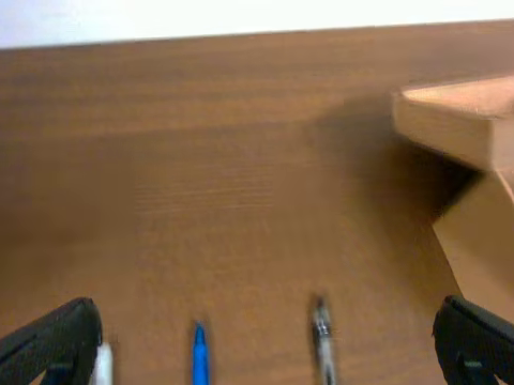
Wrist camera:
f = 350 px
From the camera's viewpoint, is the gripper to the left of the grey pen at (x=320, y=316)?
Yep
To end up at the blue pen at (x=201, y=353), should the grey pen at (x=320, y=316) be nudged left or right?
left
